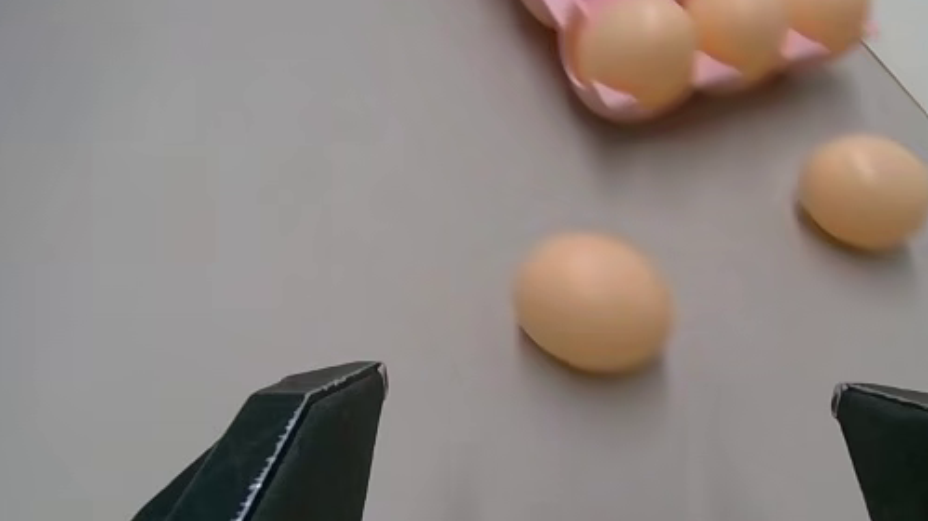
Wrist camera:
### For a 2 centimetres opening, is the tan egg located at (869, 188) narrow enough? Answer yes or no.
No.

